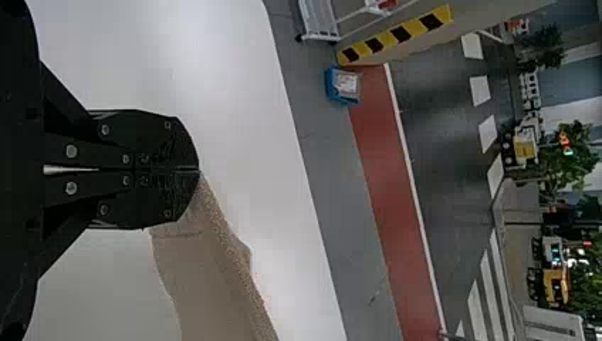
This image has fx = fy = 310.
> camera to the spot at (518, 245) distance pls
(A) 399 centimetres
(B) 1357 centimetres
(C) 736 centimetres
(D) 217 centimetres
(C) 736 centimetres
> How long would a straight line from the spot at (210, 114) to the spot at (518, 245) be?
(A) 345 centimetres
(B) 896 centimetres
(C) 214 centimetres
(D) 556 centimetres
(B) 896 centimetres
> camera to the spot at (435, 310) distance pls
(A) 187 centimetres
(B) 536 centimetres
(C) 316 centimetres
(C) 316 centimetres
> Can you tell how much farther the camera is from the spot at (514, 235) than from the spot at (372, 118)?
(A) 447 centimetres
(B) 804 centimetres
(A) 447 centimetres
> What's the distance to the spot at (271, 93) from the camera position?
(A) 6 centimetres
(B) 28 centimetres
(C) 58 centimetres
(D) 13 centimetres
(C) 58 centimetres
